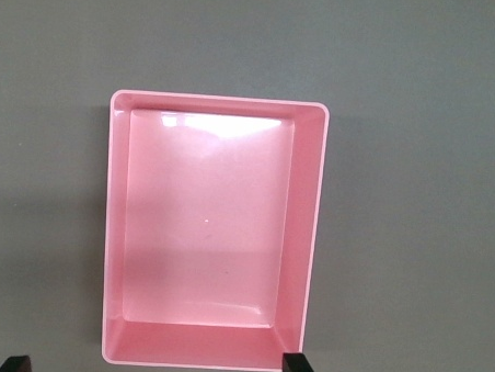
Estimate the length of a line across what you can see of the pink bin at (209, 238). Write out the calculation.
Physical size: about 24.7 cm
Edges: (106, 226), (315, 239)
Apparent size = sqrt((315 - 106)^2 + (239 - 226)^2) = 209 px
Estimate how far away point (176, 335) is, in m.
0.576
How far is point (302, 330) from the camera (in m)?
0.520
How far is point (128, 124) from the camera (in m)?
0.552
